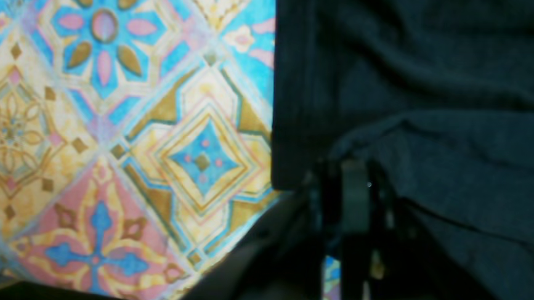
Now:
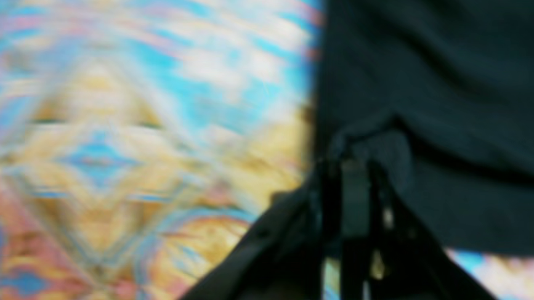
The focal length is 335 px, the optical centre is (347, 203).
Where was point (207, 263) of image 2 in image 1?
hidden
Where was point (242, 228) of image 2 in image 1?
hidden
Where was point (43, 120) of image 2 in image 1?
[156, 124]
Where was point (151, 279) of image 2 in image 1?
hidden
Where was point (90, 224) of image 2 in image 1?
[186, 221]
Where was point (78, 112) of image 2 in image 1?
[189, 120]
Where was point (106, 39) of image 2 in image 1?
[223, 58]
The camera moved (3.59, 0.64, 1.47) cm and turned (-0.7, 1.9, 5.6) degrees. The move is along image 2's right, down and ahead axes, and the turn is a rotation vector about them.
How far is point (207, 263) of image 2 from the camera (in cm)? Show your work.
Match in image 1: hidden, so can't triangulate
Depth: about 16.7 cm
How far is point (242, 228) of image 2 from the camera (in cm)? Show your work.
Match in image 1: hidden, so can't triangulate
Depth: about 16.3 cm
